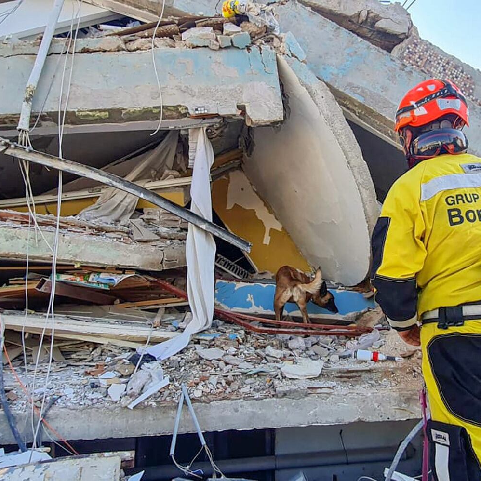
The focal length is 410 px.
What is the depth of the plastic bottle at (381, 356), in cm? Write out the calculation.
Opposite edges: (353, 353), (403, 359)
Real span ≈ 38.2 cm
Span in the image = √((403 − 353)² + (359 − 353)²) = 50 px
Depth = focal length × real span ÷ span in the image = 410 × 38.2 ÷ 50 = 313.2 cm
